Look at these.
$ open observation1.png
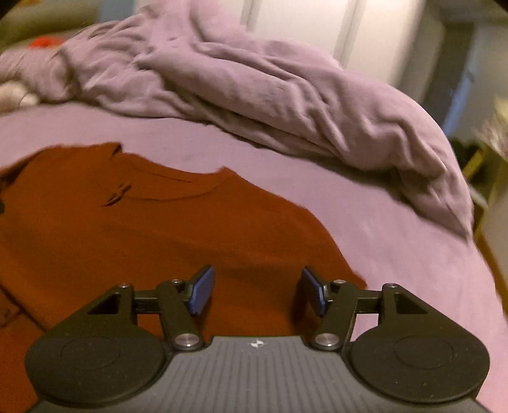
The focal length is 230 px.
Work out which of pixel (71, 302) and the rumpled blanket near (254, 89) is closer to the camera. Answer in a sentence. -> Pixel (71, 302) is closer to the camera.
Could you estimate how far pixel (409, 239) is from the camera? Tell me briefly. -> Close to 0.269 metres.
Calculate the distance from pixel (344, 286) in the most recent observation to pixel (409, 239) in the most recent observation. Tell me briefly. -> Estimated: 0.246 metres.
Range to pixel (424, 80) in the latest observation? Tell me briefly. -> Looks like 2.427 metres.
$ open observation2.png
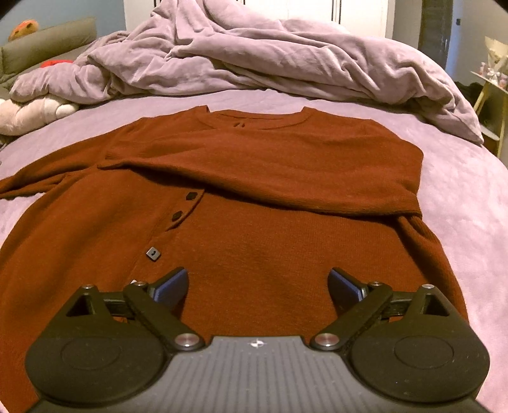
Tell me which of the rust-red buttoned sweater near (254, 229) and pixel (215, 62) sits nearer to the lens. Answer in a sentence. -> I'd say the rust-red buttoned sweater near (254, 229).
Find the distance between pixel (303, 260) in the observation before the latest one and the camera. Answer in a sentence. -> The depth is 0.193 metres.
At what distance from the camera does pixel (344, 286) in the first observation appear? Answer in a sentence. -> The camera is 0.090 metres from pixel (344, 286) in the first observation.
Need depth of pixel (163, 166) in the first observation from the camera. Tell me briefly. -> Maybe 0.283 metres.
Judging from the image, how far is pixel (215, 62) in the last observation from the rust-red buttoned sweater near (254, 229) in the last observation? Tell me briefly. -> Around 0.529 metres, point to point.
